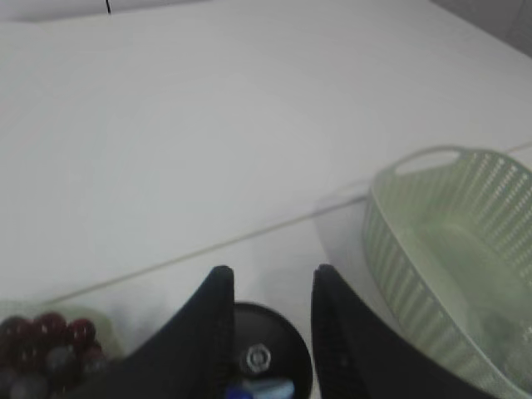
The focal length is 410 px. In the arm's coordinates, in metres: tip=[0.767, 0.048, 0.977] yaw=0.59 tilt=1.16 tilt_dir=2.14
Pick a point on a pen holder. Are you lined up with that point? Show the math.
Pen holder: pixel (287, 337)
Where the gripper would land if it went straight down: below the picture
Offset right in the picture ≈ 0.016 m
Offset up in the picture ≈ 0.044 m
Picture right, in the arm's axes = (cos(yaw), sin(yaw)) = (cos(0.59), sin(0.59)) = (0.831, 0.556)
Picture up, in the arm's axes = (-sin(yaw), cos(yaw)) = (-0.556, 0.831)
Move = offset right × picture right + offset up × picture up = 0.016 × (0.831, 0.556) + 0.044 × (-0.556, 0.831) = (-0.011, 0.045) m
Goal = tip + move = (0.767, 0.048) + (-0.011, 0.045) = (0.756, 0.093) m
Length of the move = √((-0.011)² + 0.045²) = 0.046 m
Lined up (within 0.02 m)? 0.046 ≥ 0.02, so no
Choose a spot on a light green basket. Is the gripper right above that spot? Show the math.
Light green basket: pixel (399, 250)
Where the gripper would land if it went straight down: below the picture
Offset right in the picture ≈ 0.101 m
Offset up in the picture ≈ 0.117 m
Picture right, in the arm's axes = (cos(yaw), sin(yaw)) = (cos(0.59), sin(0.59)) = (0.831, 0.556)
Picture up, in the arm's axes = (-sin(yaw), cos(yaw)) = (-0.556, 0.831)
Move = offset right × picture right + offset up × picture up = 0.101 × (0.831, 0.556) + 0.117 × (-0.556, 0.831) = (0.019, 0.153) m
Goal = tip + move = (0.767, 0.048) + (0.019, 0.153) = (0.786, 0.201) m
Length of the move = √(0.019² + 0.153²) = 0.154 m
Lined up (within 0.02 m)? 0.154 ≥ 0.02, so no
